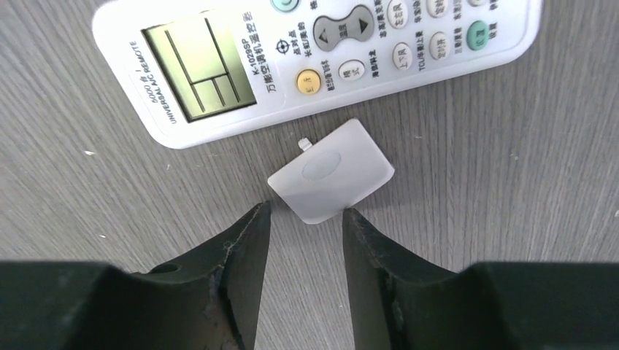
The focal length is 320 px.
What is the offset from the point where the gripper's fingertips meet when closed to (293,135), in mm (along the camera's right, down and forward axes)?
(-5, -34, -14)

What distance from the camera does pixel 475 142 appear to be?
140mm

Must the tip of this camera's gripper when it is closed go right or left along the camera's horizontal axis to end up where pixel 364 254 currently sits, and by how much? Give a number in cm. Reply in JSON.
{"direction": "right", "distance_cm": 1.8}

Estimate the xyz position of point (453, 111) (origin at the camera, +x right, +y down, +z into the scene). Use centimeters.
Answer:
(5.9, -2.7, 13.1)

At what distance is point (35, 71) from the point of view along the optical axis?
0.383ft

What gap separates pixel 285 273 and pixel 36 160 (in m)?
0.13

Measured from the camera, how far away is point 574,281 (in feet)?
0.11

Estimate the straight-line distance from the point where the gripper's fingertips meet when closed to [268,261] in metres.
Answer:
0.04

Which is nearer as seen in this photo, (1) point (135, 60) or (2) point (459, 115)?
(1) point (135, 60)

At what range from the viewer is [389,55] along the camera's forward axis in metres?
0.10

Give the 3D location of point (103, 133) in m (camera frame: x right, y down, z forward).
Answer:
(-0.087, -0.018, 0.131)

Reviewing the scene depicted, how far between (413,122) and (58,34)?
137 millimetres

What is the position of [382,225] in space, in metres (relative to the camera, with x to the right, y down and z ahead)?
(0.037, 0.026, 0.164)

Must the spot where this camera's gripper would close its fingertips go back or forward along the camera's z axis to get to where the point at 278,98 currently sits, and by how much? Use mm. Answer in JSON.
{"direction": "back", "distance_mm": 45}

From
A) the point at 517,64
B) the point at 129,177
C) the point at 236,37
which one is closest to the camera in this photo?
the point at 236,37

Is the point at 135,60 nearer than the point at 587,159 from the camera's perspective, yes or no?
Yes

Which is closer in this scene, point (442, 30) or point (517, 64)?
point (442, 30)

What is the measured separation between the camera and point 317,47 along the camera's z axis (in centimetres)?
9.6

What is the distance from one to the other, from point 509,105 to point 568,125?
3.2cm

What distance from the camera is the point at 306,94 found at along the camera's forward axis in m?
0.10

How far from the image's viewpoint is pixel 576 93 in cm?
12.9

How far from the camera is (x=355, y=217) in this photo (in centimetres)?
12.3

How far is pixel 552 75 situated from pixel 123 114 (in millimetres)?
173

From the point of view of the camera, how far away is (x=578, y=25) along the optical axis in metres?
0.12

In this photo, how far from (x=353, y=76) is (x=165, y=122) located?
0.07 m

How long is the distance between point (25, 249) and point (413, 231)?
0.671ft

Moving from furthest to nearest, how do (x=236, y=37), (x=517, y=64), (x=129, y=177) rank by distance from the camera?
(x=129, y=177), (x=517, y=64), (x=236, y=37)
